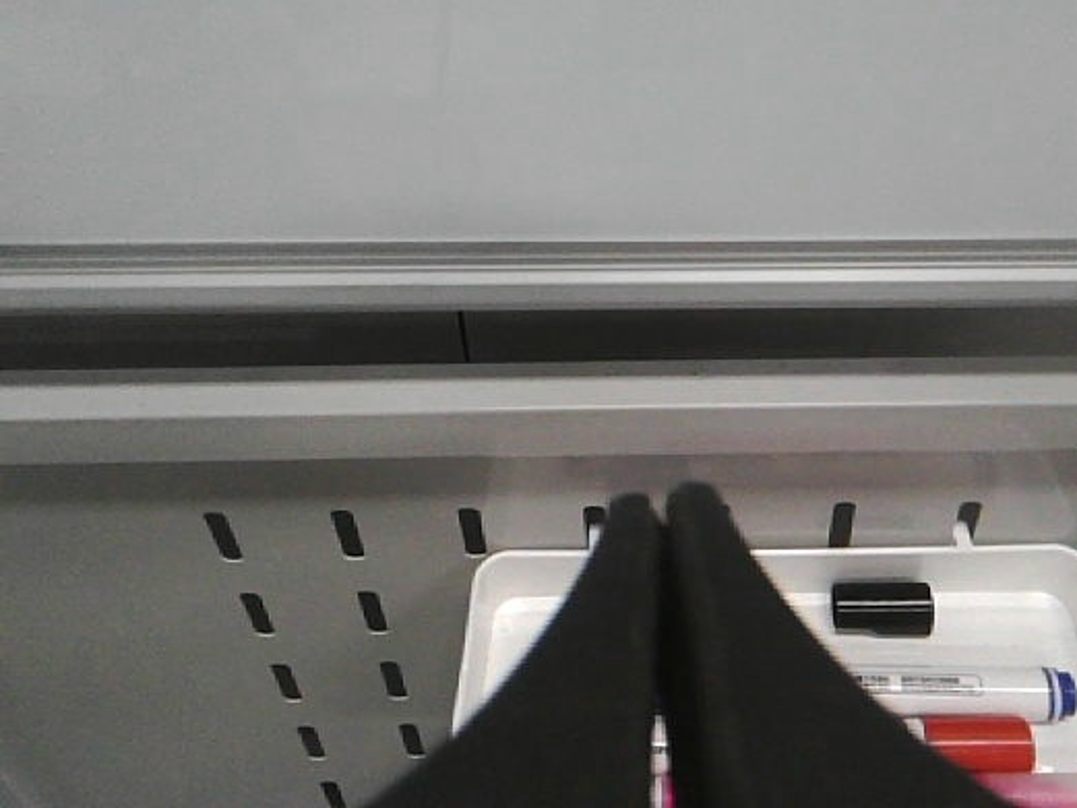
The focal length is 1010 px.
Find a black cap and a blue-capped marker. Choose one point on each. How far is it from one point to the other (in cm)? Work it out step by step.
Black cap: pixel (885, 606), depth ≈ 33.3 cm
Blue-capped marker: pixel (974, 687), depth ≈ 31.9 cm
Difference across the image ≈ 3.2 cm
Depth difference = 33.3 - 31.9 = 1.4 cm
Straight-line distance = sqrt(difference across the image^2 + depth difference^2) = sqrt(3.2^2 + 1.4^2) = 3.5 cm
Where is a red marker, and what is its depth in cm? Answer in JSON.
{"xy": [962, 742], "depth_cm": 30.5}
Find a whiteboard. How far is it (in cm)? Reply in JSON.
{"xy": [619, 25], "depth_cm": 23.3}
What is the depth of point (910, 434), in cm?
31.0
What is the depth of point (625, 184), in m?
0.262
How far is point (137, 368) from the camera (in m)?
0.313
